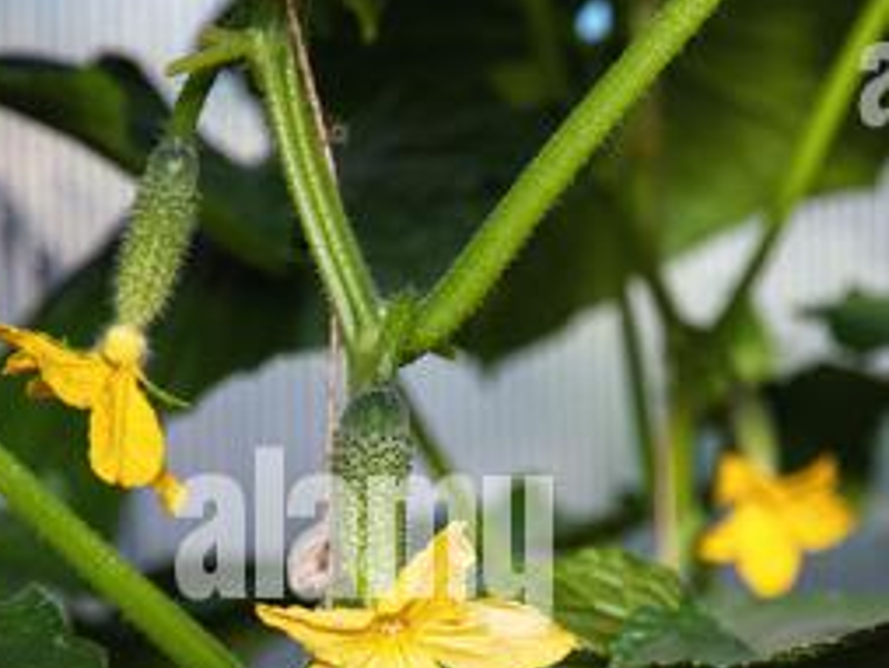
<question>What's the straight distance from the open yellow blossom seen at (407,666) over to the immature cucumber fruit seen at (372,494)?</question>
<answer>About 3.1 cm.</answer>
<question>Looking at this photo, what's the depth of the immature cucumber fruit seen at (372,494)?</question>
<answer>About 61.9 cm.</answer>
<question>Check the length of the immature cucumber fruit seen at (372,494).</question>
<answer>About 3.6 cm.</answer>
